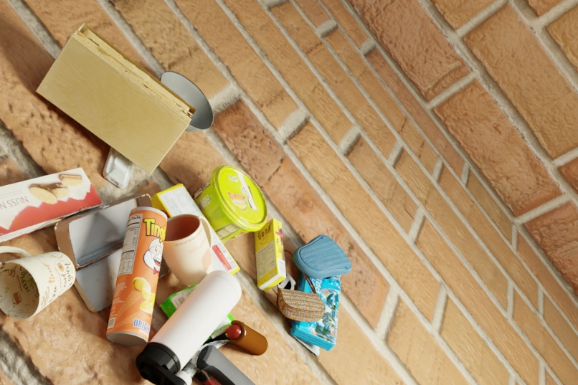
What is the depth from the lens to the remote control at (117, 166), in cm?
121.1
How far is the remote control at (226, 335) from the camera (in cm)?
117.1
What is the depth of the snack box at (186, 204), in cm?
122.0
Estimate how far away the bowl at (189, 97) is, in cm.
140.2
